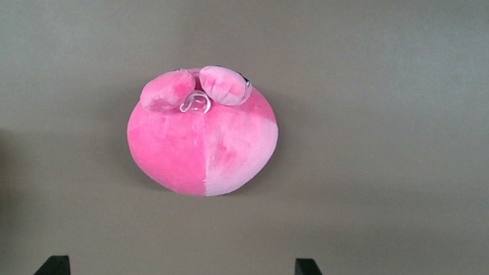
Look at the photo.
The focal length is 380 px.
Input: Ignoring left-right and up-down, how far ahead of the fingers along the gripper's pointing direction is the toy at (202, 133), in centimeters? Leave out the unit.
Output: 26.0
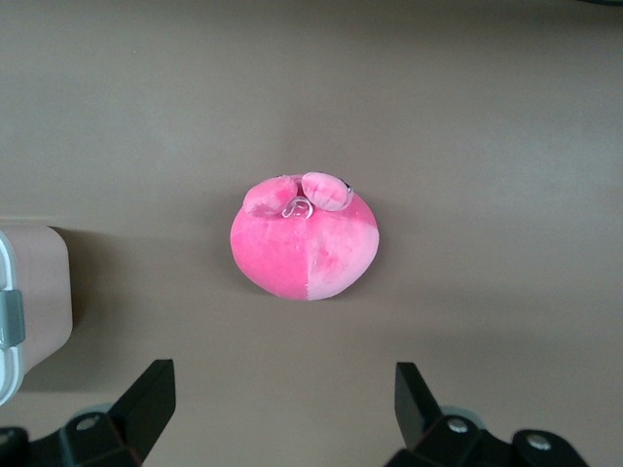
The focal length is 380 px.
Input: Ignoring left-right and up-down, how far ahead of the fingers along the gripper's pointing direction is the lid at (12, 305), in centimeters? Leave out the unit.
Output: 26.0
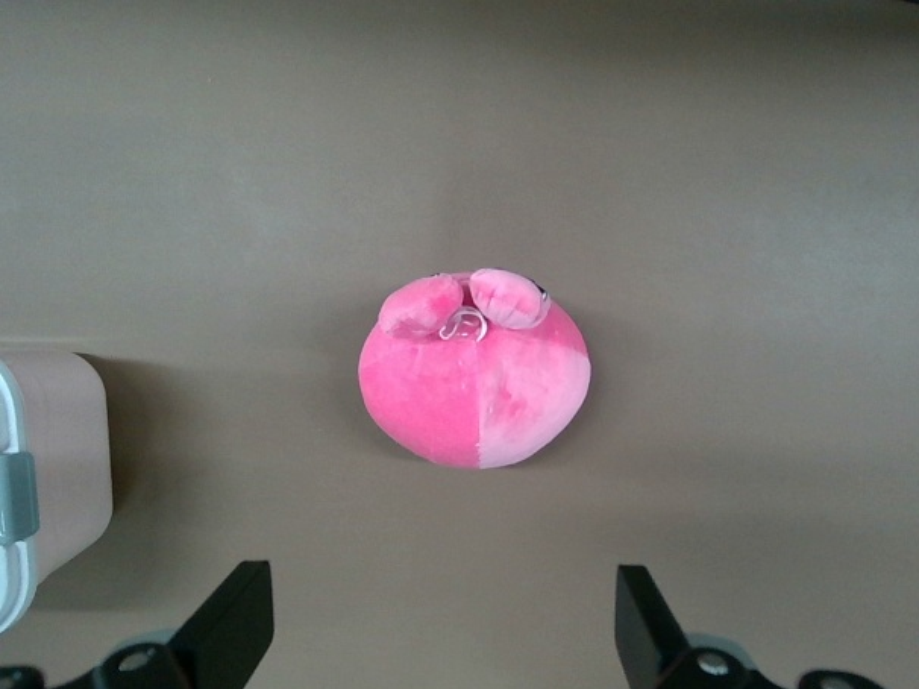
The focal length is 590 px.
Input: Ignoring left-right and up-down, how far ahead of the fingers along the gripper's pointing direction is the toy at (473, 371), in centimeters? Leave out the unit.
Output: 25.8
